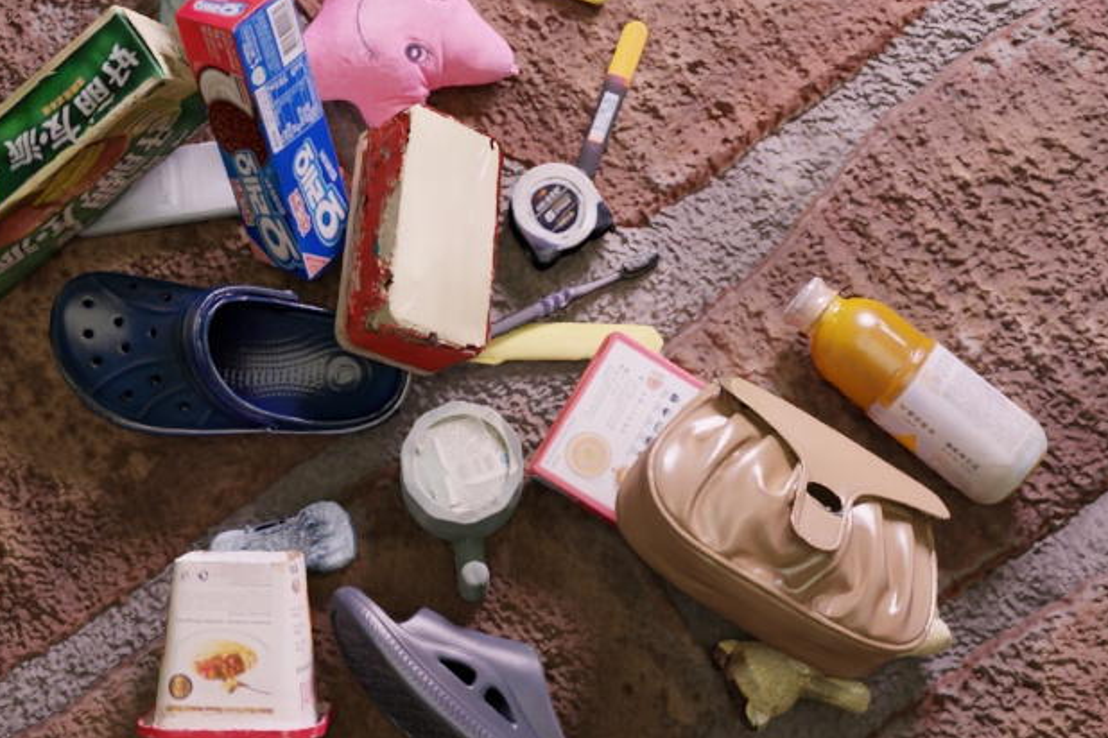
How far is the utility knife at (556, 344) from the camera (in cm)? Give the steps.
Opposite edges: (483, 348), (663, 340)
True size parallel to the image plane: about 12.5 cm
Apparent size = sqrt((663 - 483)^2 + (348 - 340)^2) = 180 px
Focal length: about 1650 px
Distance from the camera = focal length * true size / apparent size = 1650 * 12.5 / 180 = 114.6 cm
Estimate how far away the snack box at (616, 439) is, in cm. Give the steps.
Opposite edges: (661, 354), (571, 498)
True size parallel to the image plane: about 11.5 cm
Apparent size = sqrt((661 - 571)^2 + (498 - 354)^2) = 170 px
Distance from the camera = focal length * true size / apparent size = 1650 * 11.5 / 170 = 111.6 cm
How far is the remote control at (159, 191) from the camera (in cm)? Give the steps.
Opposite edges: (82, 231), (237, 207)
True size parallel to the image plane: about 11.2 cm
Apparent size = sqrt((237 - 82)^2 + (231 - 207)^2) = 157 px
Distance from the camera = focal length * true size / apparent size = 1650 * 11.2 / 157 = 117.7 cm
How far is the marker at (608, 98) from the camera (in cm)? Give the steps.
Opposite edges: (638, 20), (585, 174)
True size parallel to the image plane: about 11.8 cm
Apparent size = sqrt((638 - 585)^2 + (174 - 20)^2) = 163 px
Distance from the camera = focal length * true size / apparent size = 1650 * 11.8 / 163 = 119.4 cm
